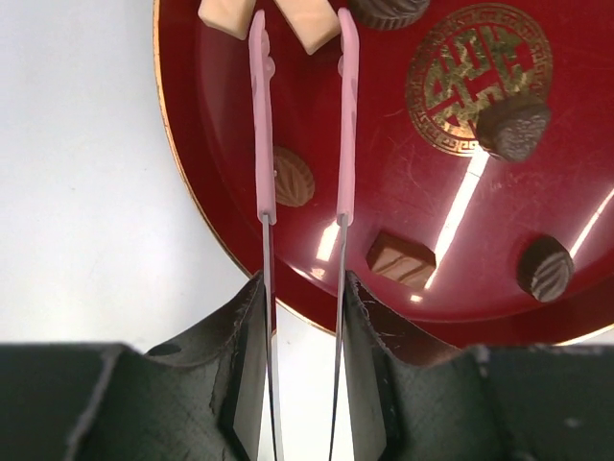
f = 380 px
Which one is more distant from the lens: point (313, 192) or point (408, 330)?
Point (313, 192)
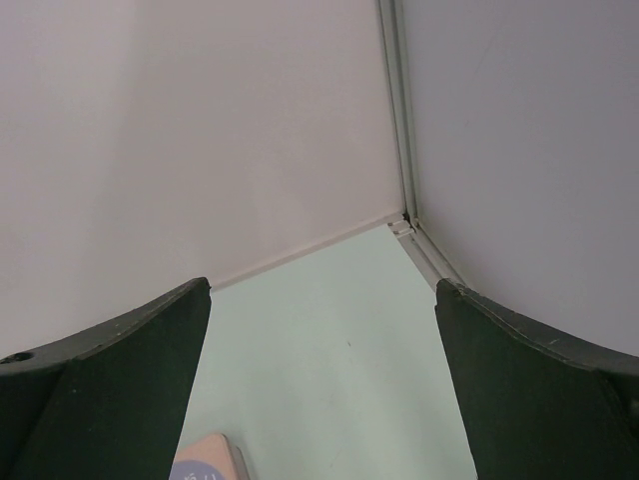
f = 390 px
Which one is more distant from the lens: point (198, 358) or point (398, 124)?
Point (398, 124)
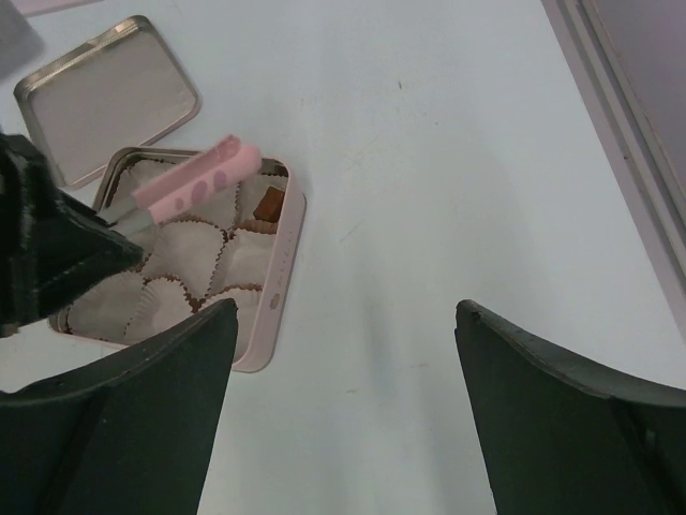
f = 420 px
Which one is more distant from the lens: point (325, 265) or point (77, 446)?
Point (325, 265)
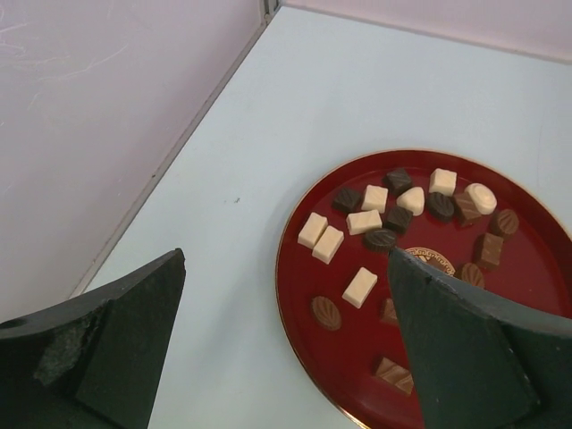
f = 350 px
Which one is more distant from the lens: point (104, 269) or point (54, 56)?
Point (104, 269)
